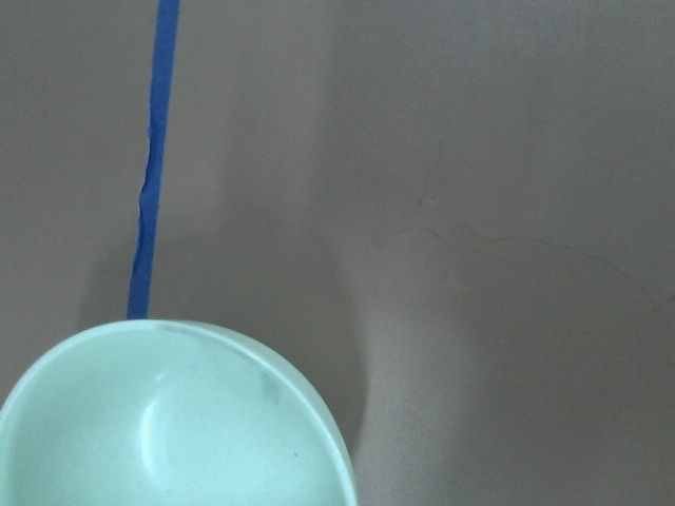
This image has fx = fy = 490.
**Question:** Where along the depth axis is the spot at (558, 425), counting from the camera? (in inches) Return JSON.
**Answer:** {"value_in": 7.6}

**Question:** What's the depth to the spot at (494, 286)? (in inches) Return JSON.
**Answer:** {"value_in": 7.7}

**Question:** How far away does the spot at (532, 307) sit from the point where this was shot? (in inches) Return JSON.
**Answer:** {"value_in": 7.6}

